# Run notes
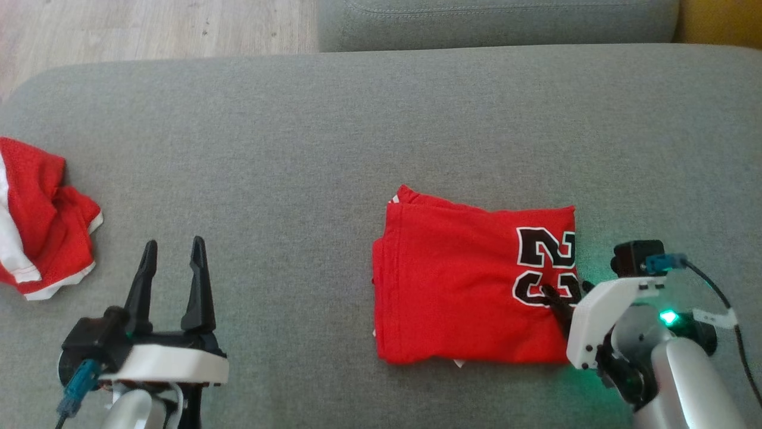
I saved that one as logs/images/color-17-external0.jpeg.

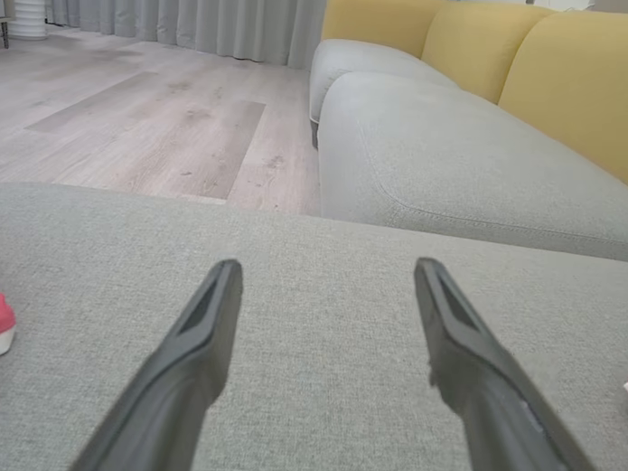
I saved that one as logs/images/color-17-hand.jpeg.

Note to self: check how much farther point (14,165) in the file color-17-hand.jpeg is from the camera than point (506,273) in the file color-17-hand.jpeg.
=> By about 846 mm.
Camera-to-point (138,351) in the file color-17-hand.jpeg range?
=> Point (138,351) in the file color-17-hand.jpeg sits about 234 mm away.
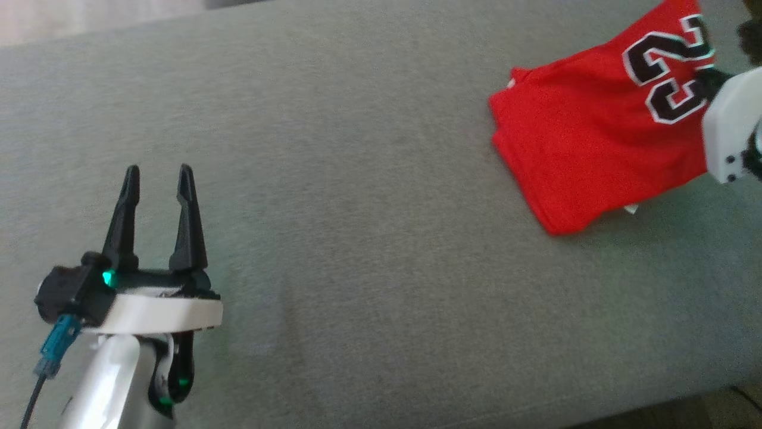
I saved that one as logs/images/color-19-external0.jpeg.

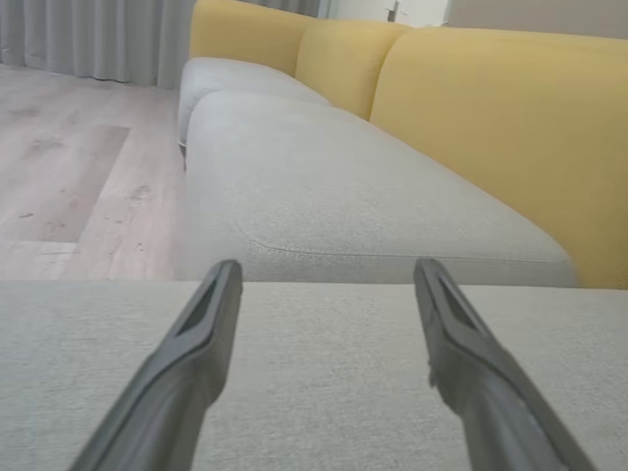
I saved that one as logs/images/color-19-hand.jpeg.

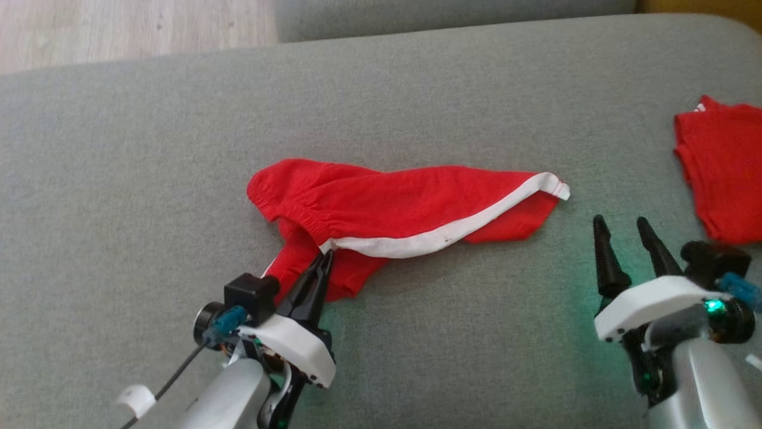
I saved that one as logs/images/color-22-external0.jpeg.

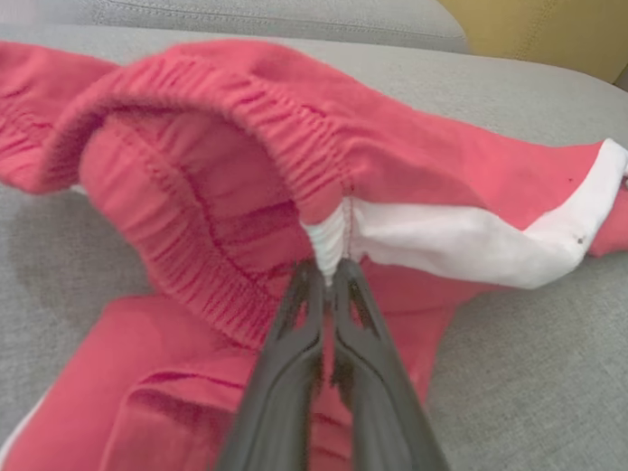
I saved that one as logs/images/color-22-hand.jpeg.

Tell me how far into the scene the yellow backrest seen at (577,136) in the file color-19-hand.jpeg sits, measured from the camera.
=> The yellow backrest seen at (577,136) in the file color-19-hand.jpeg sits about 753 mm away.
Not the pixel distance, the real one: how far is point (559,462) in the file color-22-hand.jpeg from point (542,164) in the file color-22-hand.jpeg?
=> Looks like 144 mm.
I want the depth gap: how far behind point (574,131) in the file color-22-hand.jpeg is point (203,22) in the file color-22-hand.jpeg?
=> Roughly 128 mm.
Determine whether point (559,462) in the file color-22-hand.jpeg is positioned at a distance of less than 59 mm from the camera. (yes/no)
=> no
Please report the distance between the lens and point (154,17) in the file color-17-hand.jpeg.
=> It's 3330 mm away.
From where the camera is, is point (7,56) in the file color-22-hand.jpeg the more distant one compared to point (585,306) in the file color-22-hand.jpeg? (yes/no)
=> no
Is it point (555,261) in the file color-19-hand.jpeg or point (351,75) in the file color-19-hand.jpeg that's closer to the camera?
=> The closer one is point (555,261) in the file color-19-hand.jpeg.
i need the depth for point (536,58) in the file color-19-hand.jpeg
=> The depth is 877 mm.
